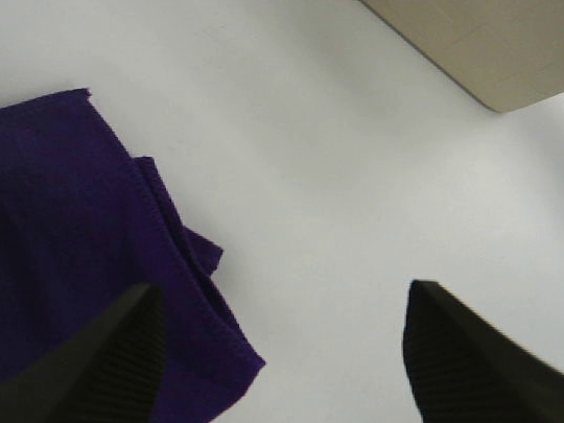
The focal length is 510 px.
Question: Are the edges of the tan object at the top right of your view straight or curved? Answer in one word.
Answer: Straight

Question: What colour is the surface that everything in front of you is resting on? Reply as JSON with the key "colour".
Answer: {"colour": "white"}

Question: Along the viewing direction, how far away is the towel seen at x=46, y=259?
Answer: Estimated at 20.5 centimetres.

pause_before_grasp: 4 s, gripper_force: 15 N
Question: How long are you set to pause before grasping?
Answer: I am set to pause for 4 seconds before grasping.

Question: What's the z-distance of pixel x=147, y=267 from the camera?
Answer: Estimated at 21.8 centimetres.

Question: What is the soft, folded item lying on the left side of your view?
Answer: A folded cloth

